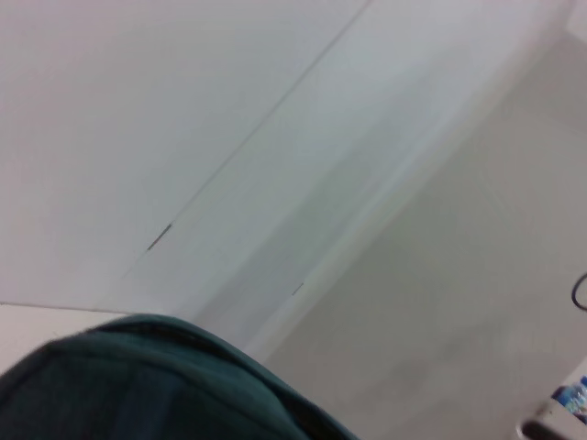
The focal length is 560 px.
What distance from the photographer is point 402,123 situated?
3.305 feet

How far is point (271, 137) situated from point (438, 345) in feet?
3.233

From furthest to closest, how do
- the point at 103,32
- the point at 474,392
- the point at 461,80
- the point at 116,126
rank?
the point at 474,392, the point at 461,80, the point at 116,126, the point at 103,32

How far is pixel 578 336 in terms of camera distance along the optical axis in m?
1.445

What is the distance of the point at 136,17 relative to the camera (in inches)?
16.13

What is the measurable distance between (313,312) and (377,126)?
72.3cm

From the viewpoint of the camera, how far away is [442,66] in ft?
3.146

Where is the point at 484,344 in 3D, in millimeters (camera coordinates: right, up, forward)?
(510, -316, 1459)

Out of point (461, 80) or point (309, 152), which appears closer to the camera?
point (309, 152)

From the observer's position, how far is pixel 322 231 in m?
1.108

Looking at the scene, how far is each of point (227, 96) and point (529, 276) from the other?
1181mm

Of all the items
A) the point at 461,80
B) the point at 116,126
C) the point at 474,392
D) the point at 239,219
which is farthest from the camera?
the point at 474,392

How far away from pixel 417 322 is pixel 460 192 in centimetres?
37.1

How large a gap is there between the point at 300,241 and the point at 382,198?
28.8 cm

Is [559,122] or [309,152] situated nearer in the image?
[309,152]

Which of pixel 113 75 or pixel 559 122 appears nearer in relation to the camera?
pixel 113 75

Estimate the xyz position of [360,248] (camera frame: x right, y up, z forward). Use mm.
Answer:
(193, -69, 1469)

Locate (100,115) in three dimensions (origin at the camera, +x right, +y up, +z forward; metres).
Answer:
(-0.151, 0.087, 0.454)

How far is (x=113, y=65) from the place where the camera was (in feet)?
1.399

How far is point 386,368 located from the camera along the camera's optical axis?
1476 mm

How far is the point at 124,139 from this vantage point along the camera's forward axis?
19.51 inches

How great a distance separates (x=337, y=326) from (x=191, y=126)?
3.459 ft

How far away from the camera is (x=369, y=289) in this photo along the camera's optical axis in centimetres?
150.9
